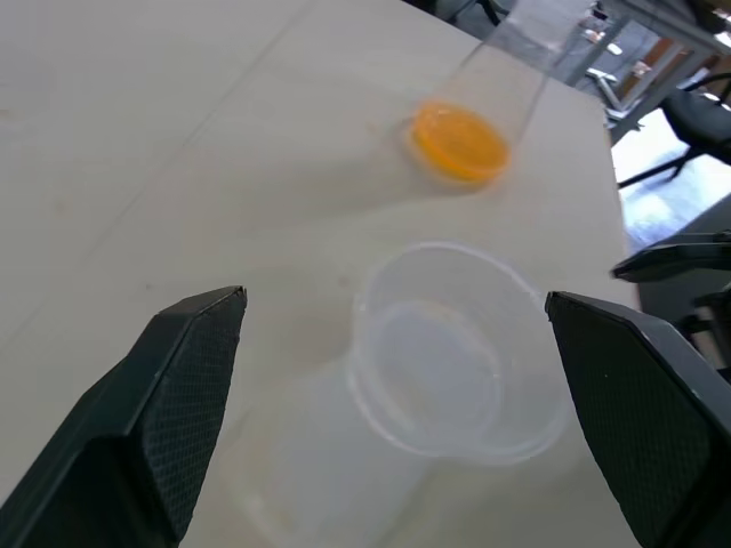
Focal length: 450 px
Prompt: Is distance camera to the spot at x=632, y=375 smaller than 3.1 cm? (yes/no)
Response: no

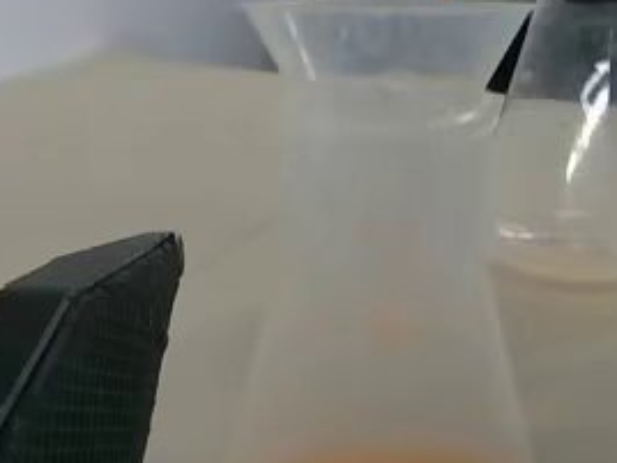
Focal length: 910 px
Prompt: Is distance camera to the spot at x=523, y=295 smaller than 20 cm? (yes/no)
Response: no

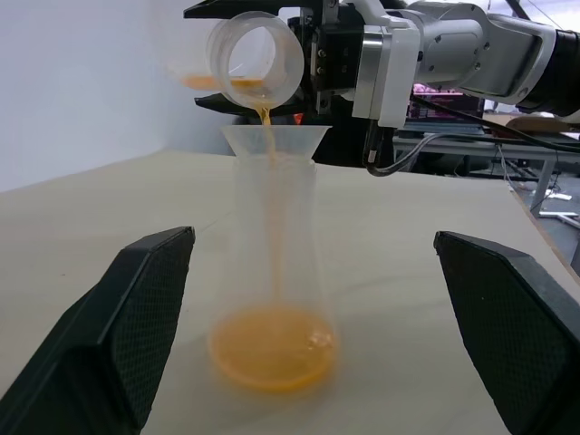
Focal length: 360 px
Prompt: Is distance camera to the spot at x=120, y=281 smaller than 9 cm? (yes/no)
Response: yes

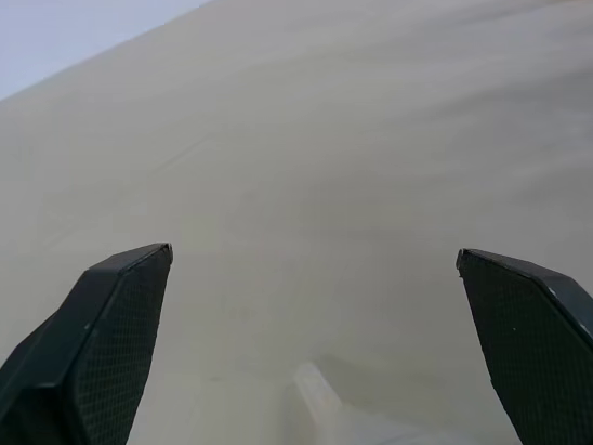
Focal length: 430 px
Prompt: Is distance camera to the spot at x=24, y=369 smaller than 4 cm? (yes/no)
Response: no

